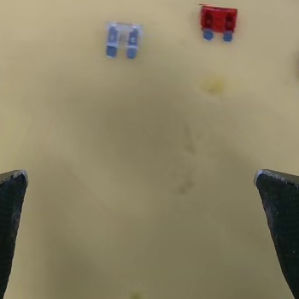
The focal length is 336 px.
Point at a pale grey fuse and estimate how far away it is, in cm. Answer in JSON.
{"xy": [123, 38], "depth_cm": 16.6}
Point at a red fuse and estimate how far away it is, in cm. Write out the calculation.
Location: (218, 20)
Edges: (200, 21), (236, 25)
Size in pixels = sqrt((236 - 200)**2 + (25 - 21)**2) = 36 px
True size ~ 1.8 cm
Distance = focal length * true size / size in pixels = 336 * 1.8 / 36 = 16.8 cm
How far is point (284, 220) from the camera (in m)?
0.088
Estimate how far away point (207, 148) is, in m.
0.145
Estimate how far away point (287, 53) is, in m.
0.167
